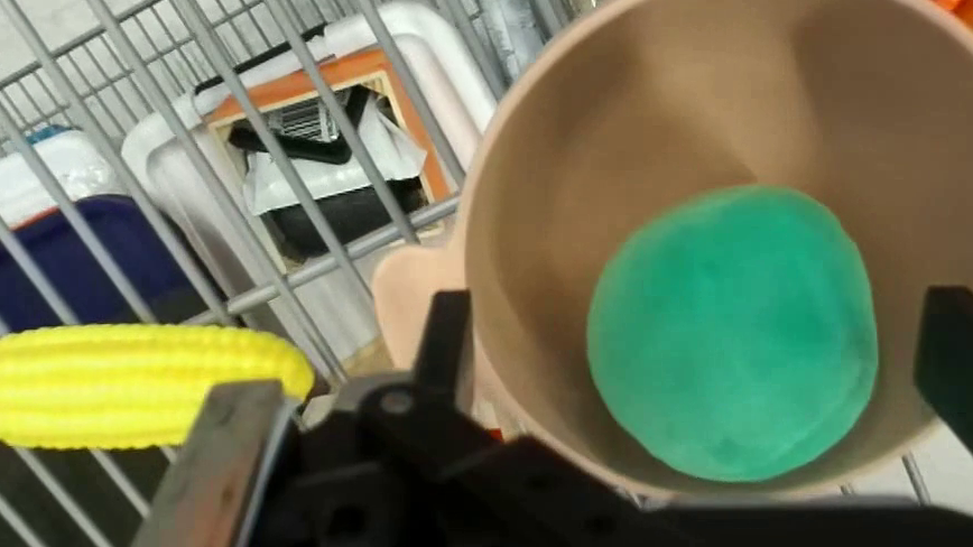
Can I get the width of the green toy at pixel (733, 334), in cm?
It measures about 6.8cm.

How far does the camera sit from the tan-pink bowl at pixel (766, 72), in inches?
I'd say 7.4in.

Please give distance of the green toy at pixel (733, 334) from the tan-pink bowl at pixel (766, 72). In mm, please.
Best guess: 60mm.

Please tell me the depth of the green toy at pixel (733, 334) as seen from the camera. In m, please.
About 0.184m from the camera.

